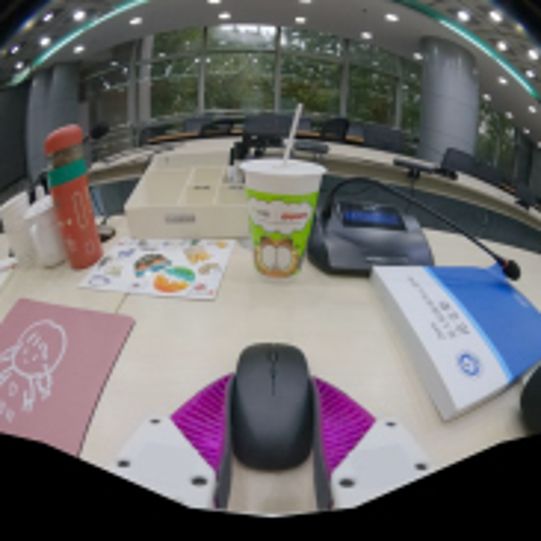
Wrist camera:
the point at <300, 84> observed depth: 154.6 in
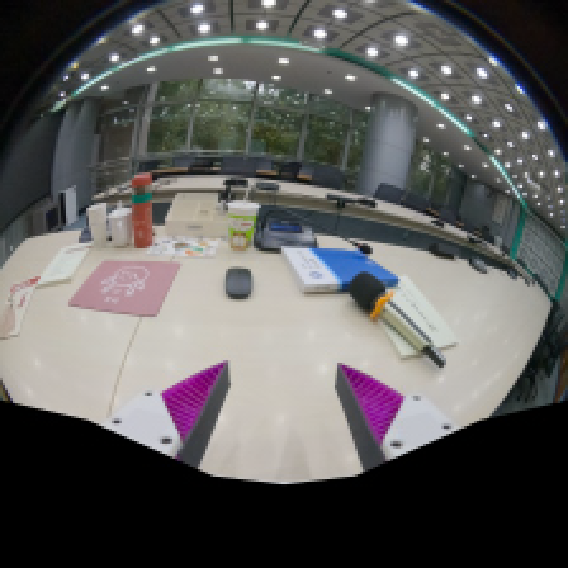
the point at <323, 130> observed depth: 177.9 in
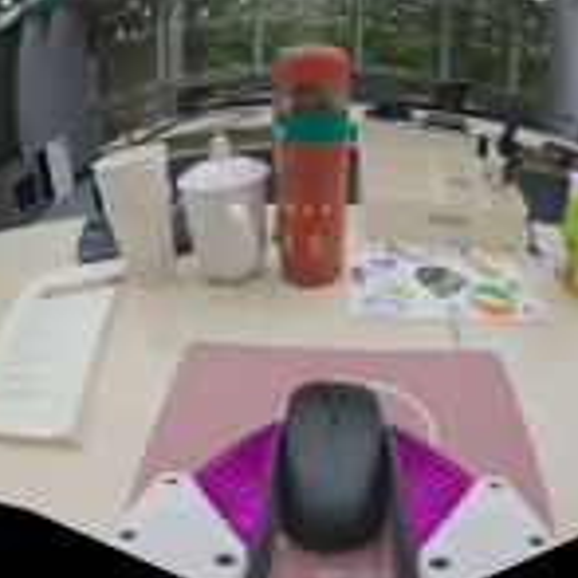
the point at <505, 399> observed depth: 8.2 in
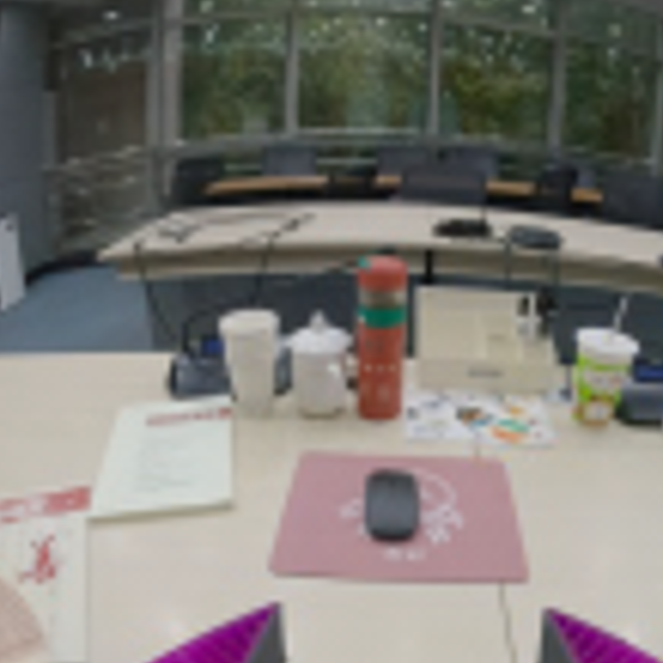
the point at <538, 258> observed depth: 68.6 in
